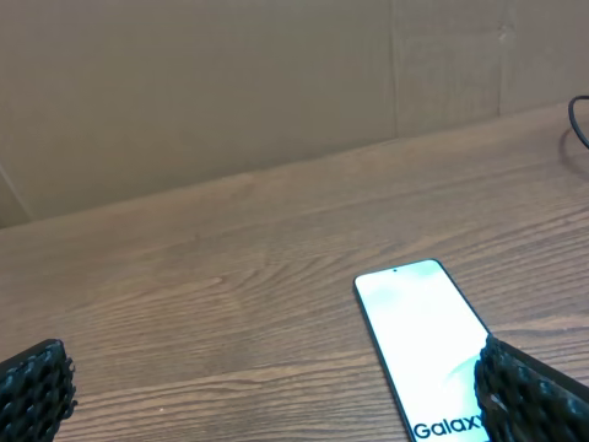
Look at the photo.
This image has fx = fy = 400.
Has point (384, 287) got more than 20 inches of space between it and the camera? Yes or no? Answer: no
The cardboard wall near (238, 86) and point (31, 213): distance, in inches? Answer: roughly 18.0 inches
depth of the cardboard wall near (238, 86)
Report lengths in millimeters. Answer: roughly 578 millimeters
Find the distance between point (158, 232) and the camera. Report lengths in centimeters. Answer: roughly 51.5 centimeters
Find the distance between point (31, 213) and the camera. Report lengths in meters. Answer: roughly 0.696 meters
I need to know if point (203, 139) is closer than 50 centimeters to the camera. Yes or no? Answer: no
